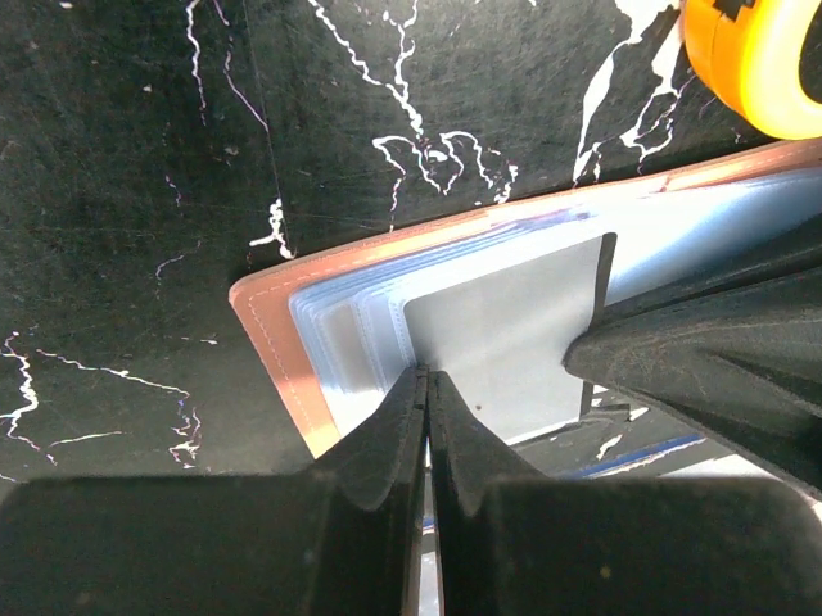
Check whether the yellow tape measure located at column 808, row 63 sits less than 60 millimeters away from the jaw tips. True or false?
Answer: false
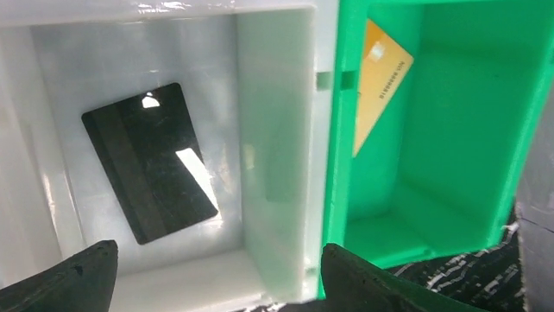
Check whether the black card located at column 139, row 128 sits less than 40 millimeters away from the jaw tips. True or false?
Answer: false
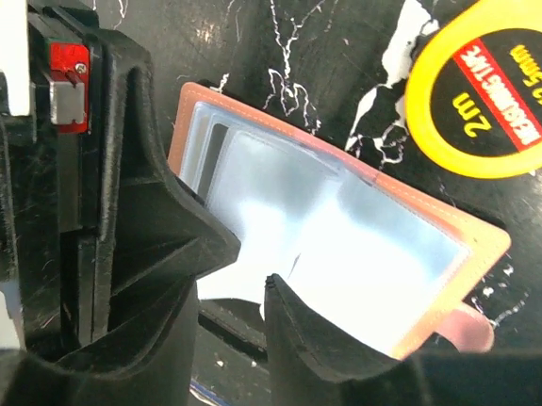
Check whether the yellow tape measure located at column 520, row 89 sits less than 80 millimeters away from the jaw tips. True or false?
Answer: false
